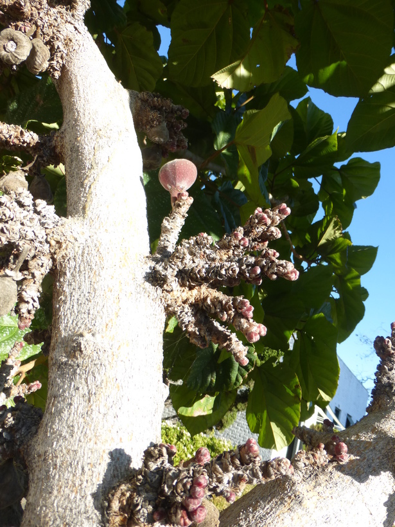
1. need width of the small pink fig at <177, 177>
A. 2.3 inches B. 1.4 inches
B. 1.4 inches
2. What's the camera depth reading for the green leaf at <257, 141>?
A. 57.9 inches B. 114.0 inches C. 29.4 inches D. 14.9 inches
C. 29.4 inches
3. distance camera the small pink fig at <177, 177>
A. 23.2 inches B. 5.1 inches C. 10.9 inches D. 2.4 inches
A. 23.2 inches
